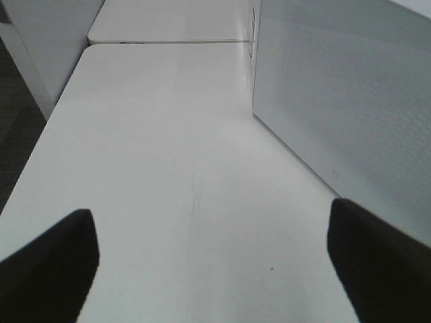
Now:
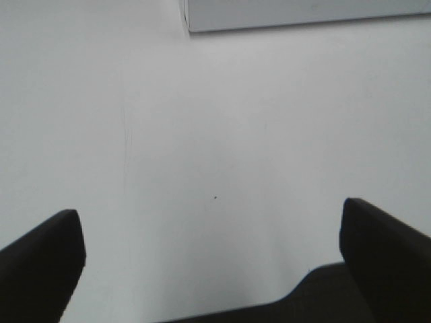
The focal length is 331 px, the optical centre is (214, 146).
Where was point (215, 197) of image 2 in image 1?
[272, 268]
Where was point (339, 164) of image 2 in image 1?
hidden
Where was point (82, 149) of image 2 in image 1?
[155, 204]
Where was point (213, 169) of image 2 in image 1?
[271, 238]
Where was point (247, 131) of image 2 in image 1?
[306, 206]
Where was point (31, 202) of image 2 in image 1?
[107, 246]
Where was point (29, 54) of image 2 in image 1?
[124, 121]
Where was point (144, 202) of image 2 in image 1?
[203, 260]
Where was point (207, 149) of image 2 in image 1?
[266, 218]
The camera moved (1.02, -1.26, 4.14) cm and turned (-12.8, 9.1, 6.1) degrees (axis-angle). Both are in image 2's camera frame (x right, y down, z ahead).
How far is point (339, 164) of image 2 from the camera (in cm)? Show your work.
Same point in image 1: hidden, so can't triangulate
Estimated depth ≈ 40.1 cm
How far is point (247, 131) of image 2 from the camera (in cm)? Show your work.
Same point in image 1: (306, 206)
Lens distortion: small
With the camera's turn undone = (306, 206) rotated by (12.8, -9.1, -6.1) degrees = (252, 124)
Disparity in y = 124 - 131 = -7 px, too small to triangulate
Estimated depth ≈ 41.9 cm
